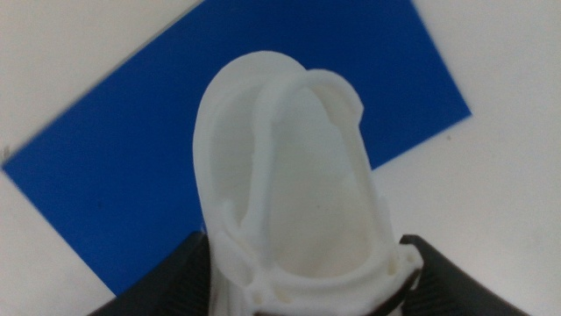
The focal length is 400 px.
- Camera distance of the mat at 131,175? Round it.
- 0.20 meters
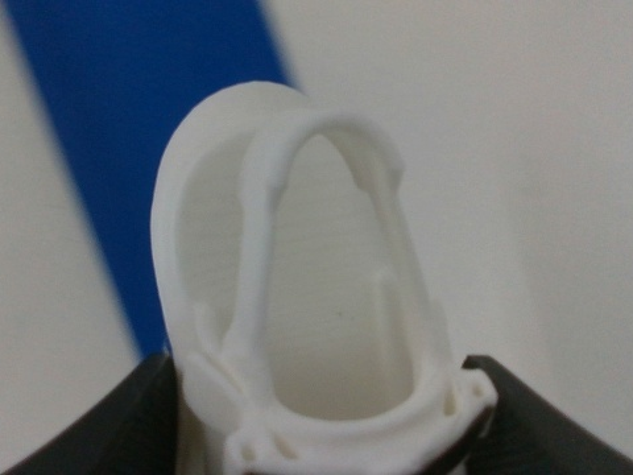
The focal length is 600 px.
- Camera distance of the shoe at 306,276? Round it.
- 0.13 meters
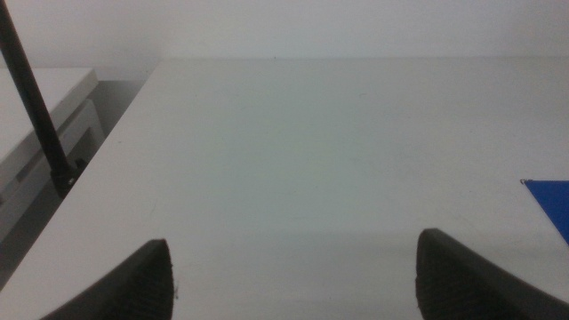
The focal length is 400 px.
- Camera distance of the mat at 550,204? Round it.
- 0.33 meters
